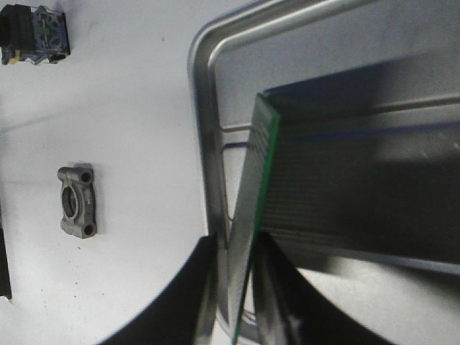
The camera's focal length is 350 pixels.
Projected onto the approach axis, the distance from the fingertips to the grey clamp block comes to 0.15 metres.
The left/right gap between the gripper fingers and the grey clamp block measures 0.12 metres left.
